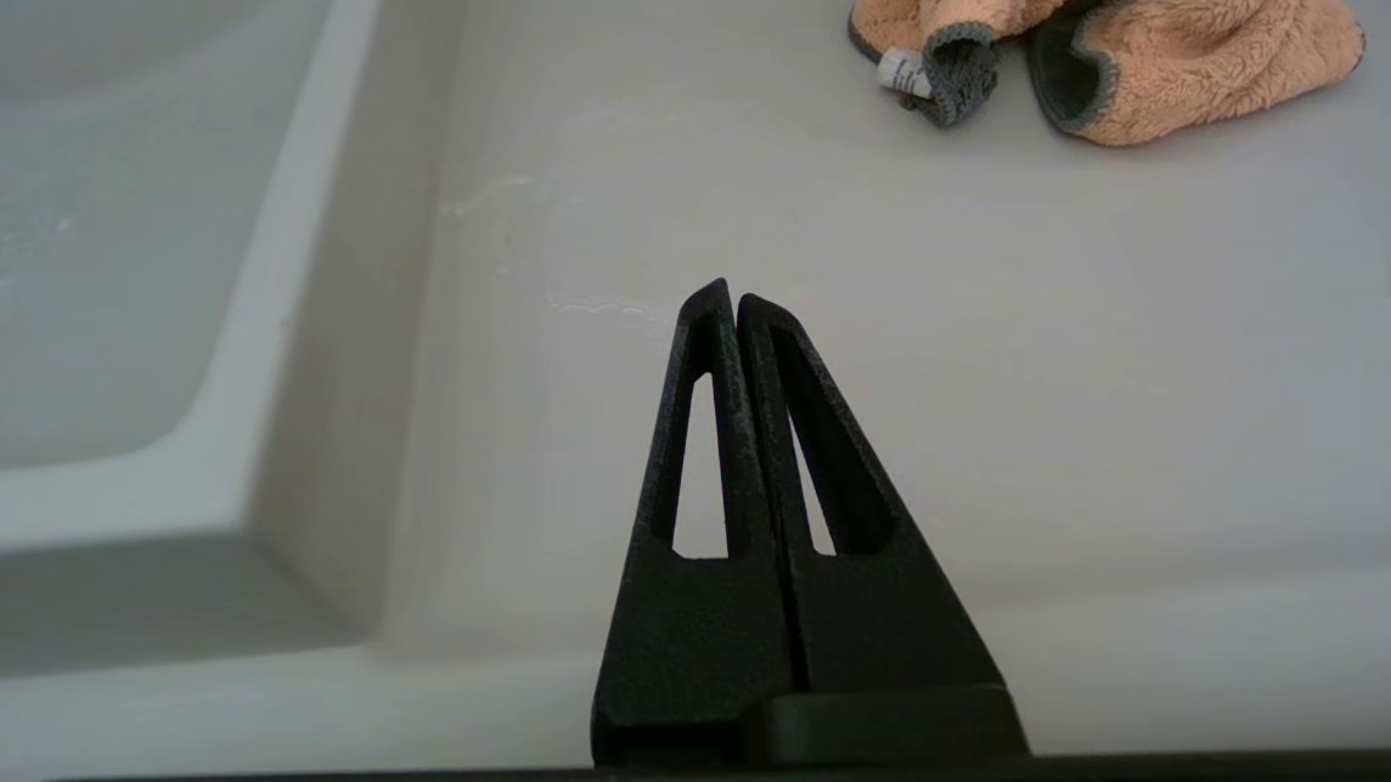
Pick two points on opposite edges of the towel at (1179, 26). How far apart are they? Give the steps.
Actual span: about 16.8 cm
Opposite edges: (850, 26), (1359, 26)
Span in pixels = 1359 - 850 = 509 px
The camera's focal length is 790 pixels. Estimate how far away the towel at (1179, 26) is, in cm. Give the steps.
Distance from the camera = focal length * actual span / span in pixels = 790 * 16.8 / 509 = 26.1 cm
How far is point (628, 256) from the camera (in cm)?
24.8
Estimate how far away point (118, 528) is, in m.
0.145
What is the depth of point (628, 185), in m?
0.265
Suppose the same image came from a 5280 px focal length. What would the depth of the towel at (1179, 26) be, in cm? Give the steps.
Distance from the camera = focal length * actual span / span in pixels = 5280 * 16.8 / 509 = 174.3 cm
